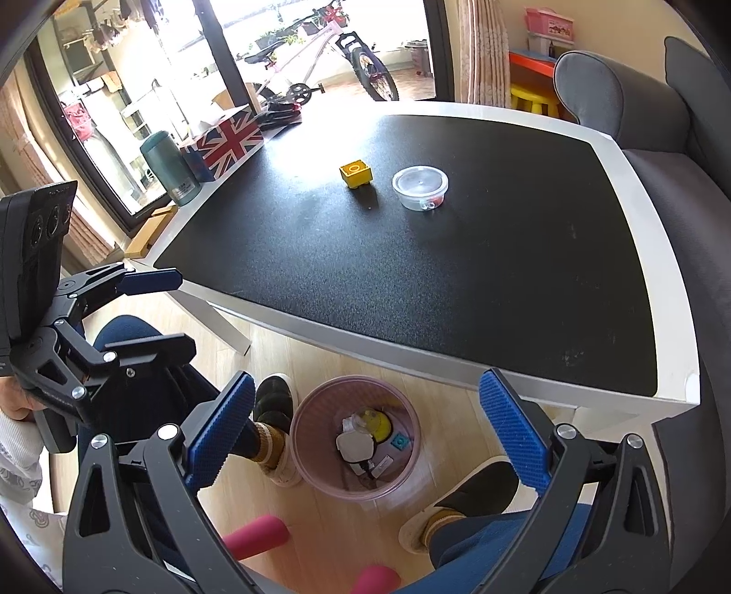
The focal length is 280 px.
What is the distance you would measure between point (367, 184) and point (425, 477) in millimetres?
566

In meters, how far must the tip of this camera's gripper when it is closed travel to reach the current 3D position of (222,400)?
0.07

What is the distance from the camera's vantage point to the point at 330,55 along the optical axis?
1208 mm

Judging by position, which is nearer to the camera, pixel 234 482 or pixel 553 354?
pixel 553 354

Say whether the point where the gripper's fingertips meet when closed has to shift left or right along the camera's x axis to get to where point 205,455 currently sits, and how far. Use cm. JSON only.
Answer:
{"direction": "left", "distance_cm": 5.0}

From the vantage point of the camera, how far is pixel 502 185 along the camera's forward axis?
0.29 meters

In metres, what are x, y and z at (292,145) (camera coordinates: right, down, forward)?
(-0.137, -0.284, 0.464)

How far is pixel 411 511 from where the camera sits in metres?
0.46

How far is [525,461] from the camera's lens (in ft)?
0.22

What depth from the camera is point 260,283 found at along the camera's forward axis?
274mm

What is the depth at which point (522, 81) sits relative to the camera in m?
0.98

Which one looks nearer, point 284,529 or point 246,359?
point 284,529

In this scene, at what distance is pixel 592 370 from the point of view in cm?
15.8

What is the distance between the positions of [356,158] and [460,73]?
121.9 centimetres

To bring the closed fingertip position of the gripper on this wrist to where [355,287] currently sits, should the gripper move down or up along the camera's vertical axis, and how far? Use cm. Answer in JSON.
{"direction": "up", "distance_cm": 4.5}

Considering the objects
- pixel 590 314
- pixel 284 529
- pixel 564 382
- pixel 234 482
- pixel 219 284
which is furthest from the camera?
pixel 234 482

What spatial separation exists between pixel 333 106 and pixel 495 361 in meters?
0.66

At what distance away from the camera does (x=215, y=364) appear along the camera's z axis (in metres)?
0.77

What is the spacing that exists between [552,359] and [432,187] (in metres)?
0.20

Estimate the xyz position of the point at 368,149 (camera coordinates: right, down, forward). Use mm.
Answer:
(5, -225, 389)

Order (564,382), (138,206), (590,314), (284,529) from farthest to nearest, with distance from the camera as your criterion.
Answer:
(138,206)
(284,529)
(590,314)
(564,382)

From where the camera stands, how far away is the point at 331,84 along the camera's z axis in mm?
2277

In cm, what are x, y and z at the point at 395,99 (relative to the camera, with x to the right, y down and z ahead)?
(19.7, -128.2, 150.0)

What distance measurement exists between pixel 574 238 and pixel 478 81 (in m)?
1.24

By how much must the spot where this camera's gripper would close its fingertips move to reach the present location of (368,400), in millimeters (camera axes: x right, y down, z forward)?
(7, 176, 425)

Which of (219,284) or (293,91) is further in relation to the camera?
(293,91)

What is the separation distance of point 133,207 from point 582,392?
228.7 cm
